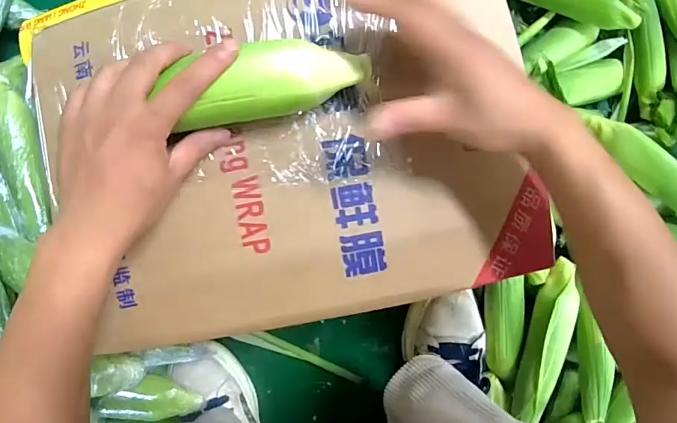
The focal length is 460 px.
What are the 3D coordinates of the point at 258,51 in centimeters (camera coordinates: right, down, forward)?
(-5.2, -11.2, 30.2)

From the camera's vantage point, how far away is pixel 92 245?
0.263 m

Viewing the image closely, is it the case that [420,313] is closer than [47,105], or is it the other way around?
[47,105]

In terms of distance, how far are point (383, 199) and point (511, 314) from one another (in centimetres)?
27.4

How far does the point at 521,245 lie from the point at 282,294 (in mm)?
210

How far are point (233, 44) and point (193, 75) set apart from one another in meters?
0.034

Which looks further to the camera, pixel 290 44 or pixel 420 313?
pixel 420 313

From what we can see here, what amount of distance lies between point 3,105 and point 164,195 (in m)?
0.311

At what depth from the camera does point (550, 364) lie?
0.503 m

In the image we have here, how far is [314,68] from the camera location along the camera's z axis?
313 millimetres

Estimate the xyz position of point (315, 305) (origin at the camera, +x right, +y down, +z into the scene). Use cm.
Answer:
(-1.8, 7.6, 36.8)

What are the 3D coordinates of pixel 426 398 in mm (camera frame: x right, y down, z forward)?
(75, 151, 352)

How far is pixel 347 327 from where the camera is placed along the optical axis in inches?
23.13

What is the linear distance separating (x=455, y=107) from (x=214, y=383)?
0.418 metres

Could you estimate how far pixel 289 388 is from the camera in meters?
0.569

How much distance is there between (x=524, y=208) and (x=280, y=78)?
230mm

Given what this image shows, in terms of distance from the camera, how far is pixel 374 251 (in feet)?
1.199

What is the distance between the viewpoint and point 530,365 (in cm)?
52.1

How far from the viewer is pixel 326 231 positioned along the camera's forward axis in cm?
36.3

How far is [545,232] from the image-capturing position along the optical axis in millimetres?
384
